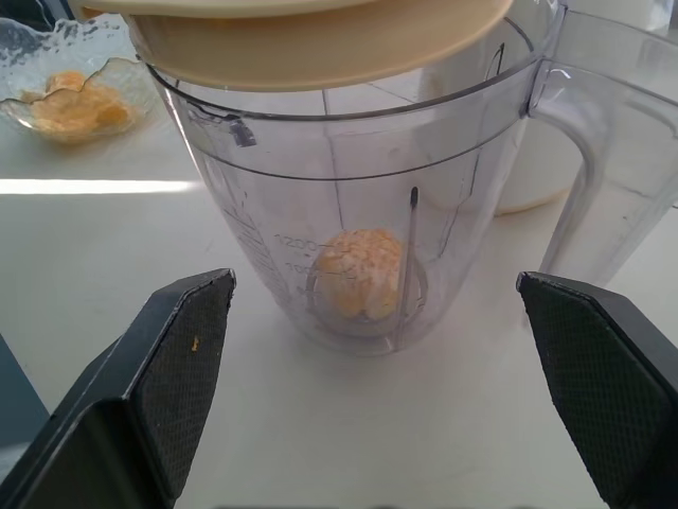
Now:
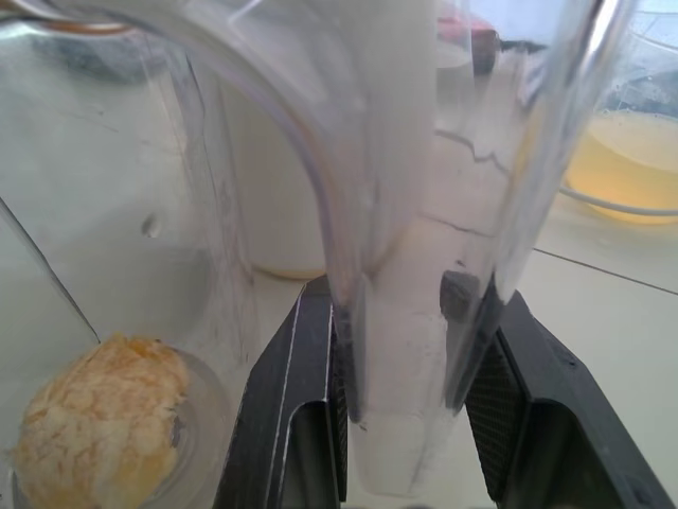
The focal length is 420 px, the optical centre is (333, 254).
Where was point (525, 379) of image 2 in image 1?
on the gripper
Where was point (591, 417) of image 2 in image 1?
on the gripper
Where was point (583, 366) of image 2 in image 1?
on the gripper
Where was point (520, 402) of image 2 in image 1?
on the gripper
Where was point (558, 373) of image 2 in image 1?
on the gripper
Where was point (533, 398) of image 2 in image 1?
on the gripper
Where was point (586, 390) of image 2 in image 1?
on the gripper
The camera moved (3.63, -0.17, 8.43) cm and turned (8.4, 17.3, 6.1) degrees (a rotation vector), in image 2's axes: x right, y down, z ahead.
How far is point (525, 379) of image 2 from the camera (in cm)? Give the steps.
Match in image 1: it moves with the camera, so can't triangulate
Depth ≈ 6.1 cm
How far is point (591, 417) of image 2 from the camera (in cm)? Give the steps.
Match in image 1: it moves with the camera, so can't triangulate
Depth ≈ 5.8 cm
